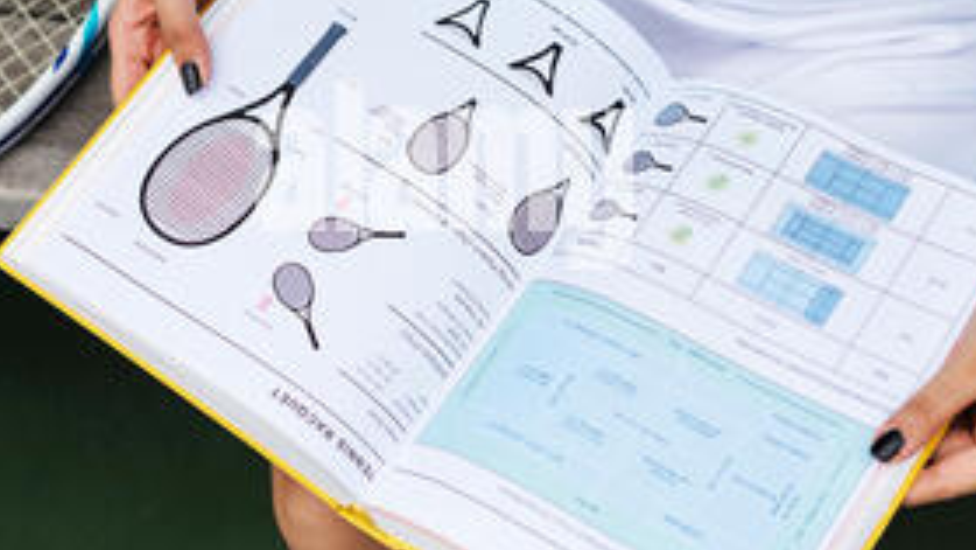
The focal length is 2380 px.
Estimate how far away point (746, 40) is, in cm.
116.6
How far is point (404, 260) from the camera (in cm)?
109.1
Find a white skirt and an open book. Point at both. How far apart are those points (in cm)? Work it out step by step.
White skirt: pixel (778, 22), depth ≈ 115.7 cm
Open book: pixel (522, 292), depth ≈ 108.2 cm
Gap in the image plane ≈ 18.0 cm
Depth gap = 115.7 - 108.2 = 7.5 cm
Total distance = √(gap in the image plane² + depth gap²) = √(18.0² + 7.5²) = 19.5 cm
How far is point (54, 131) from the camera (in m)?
1.362
